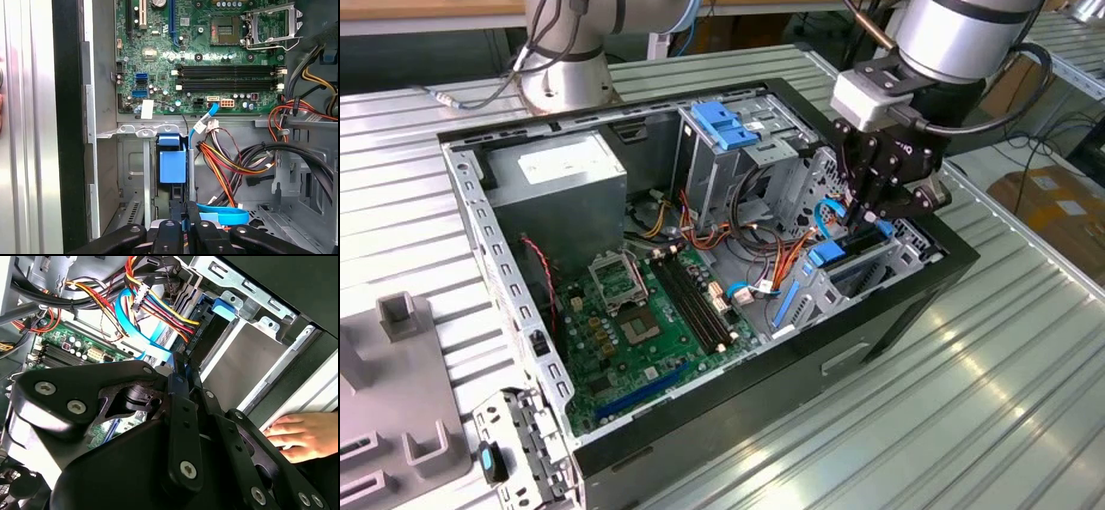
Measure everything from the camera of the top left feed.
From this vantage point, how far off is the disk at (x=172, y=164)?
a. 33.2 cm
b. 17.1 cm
b. 17.1 cm
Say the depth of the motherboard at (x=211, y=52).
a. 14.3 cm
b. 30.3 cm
b. 30.3 cm
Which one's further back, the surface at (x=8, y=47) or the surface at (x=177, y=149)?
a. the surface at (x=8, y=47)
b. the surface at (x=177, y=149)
a. the surface at (x=8, y=47)
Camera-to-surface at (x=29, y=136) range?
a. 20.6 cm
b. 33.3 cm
b. 33.3 cm
